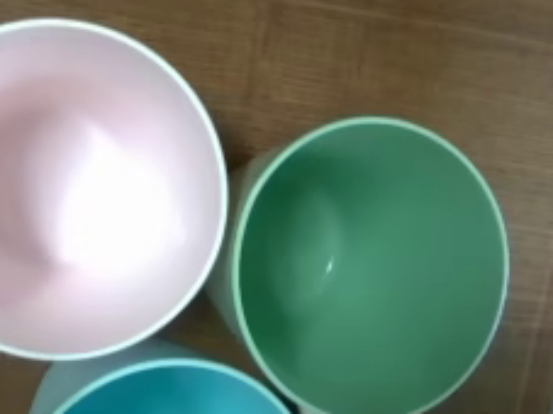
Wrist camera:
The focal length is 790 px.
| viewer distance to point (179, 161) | 19.8 cm. |
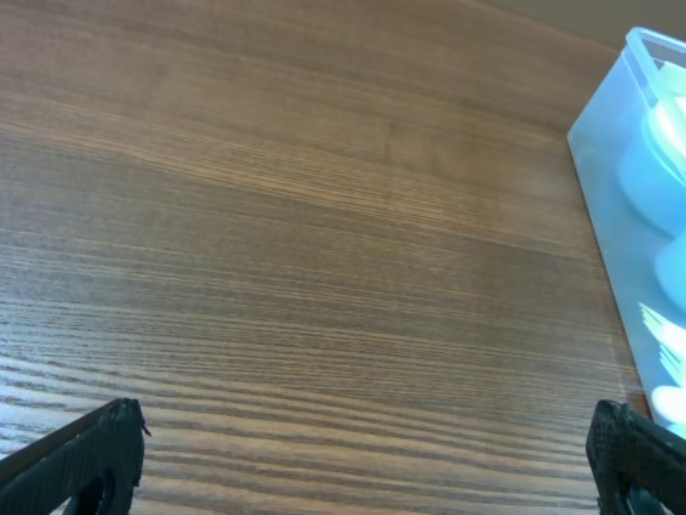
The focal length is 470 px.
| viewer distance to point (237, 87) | 33.3 cm. |
